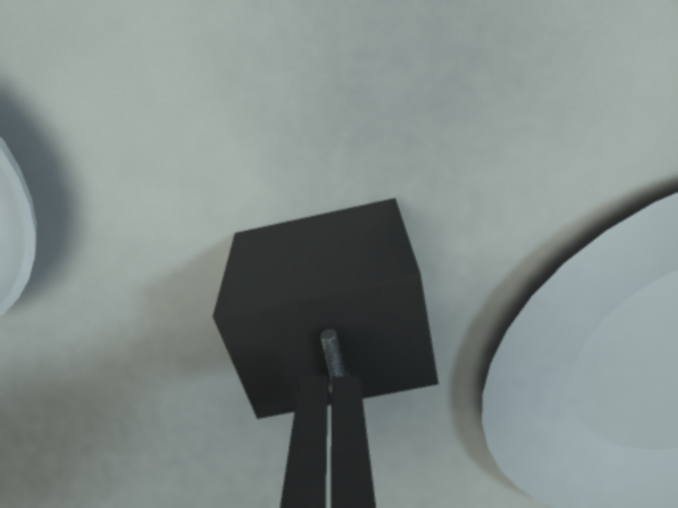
1. For the next grasp on pixel 560,248, shift left or shift right?
Right
2. Give the along-axis distance from the fingertip plane to pixel 633,311. Use cm.
~8.3 cm
3. Which of these is nearer to the robot's fingertips: pixel 382,121 or the bolt located at 333,355?
The bolt located at 333,355
4. Pixel 633,311 sits on which side of the fingers, left or right?
Right
5. With 5 cm more along my pointing direction, would I still be short of the box located at 321,293? Reply YES or NO.
NO
6. What lateral offset separates the box located at 321,293 from the gripper's fingertips, in cm?
Left 0.3 cm
